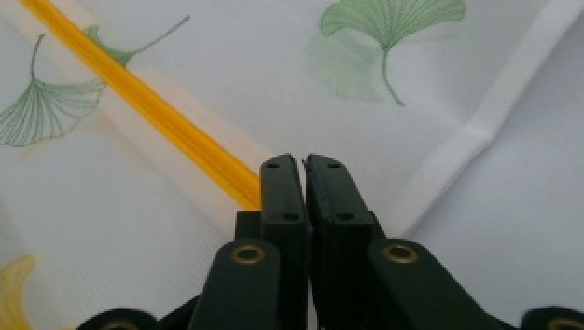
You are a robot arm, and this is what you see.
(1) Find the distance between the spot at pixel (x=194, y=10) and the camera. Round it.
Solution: 18 centimeters.
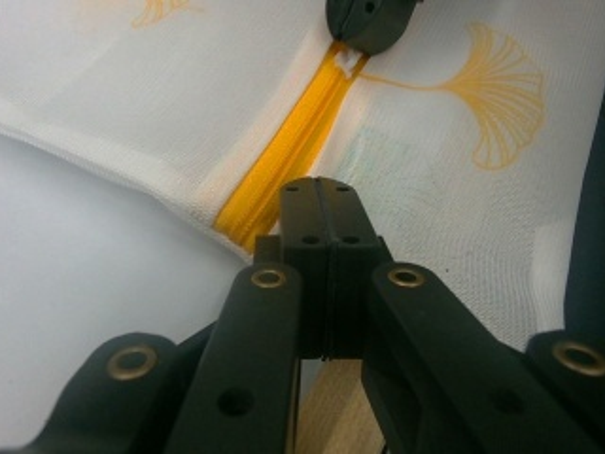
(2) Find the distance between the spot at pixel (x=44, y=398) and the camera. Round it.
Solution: 9 centimeters.
